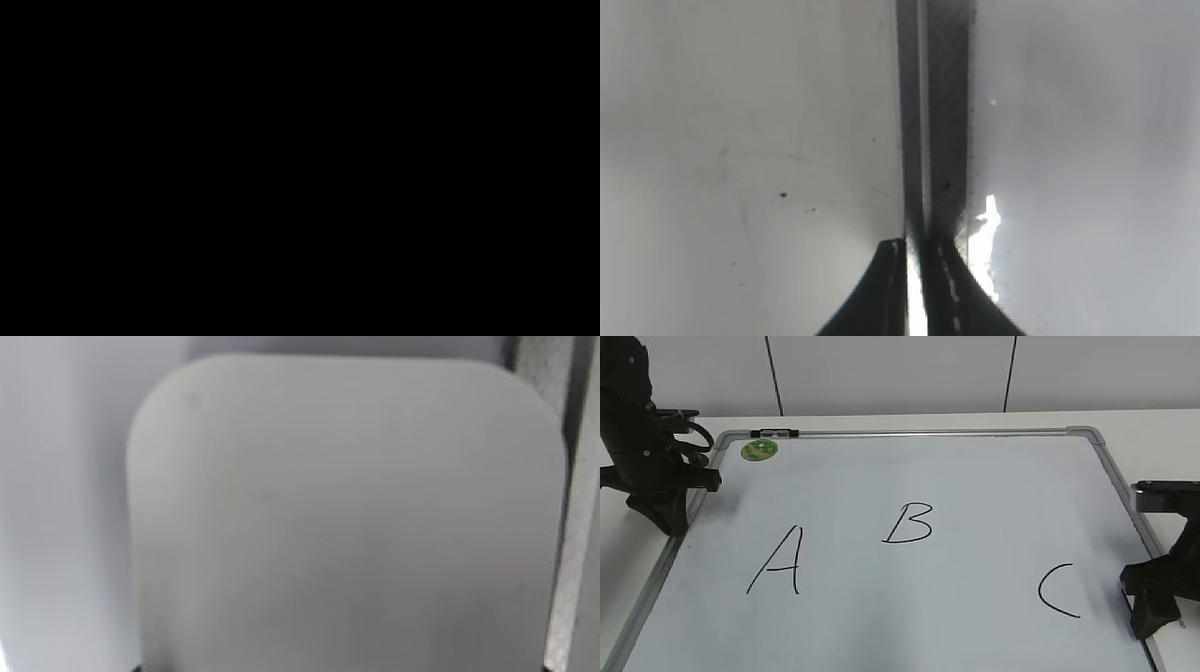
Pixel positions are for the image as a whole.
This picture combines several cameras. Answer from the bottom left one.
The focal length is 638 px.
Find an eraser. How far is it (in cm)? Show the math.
Pixel: (340, 614)
Endpoints: (142, 628), (545, 628)
Span in the image = 545 − 142 = 403 px
True span ≈ 5.9 cm
Depth = focal length × true span / span in the image = 638 × 5.9 / 403 = 9.3 cm
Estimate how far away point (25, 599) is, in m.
0.134
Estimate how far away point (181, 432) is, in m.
0.088
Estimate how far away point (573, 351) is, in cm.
10.7
